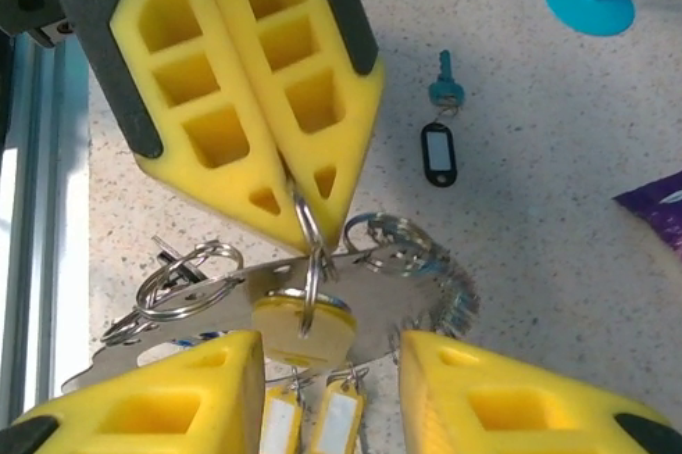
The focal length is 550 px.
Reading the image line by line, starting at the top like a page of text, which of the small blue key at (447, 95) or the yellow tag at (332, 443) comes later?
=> the yellow tag
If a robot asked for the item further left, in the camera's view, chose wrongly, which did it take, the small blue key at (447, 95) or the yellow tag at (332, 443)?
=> the small blue key
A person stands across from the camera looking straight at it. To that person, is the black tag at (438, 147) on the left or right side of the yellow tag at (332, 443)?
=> left
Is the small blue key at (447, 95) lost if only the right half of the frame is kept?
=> no
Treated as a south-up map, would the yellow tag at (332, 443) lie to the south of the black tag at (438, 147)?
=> no
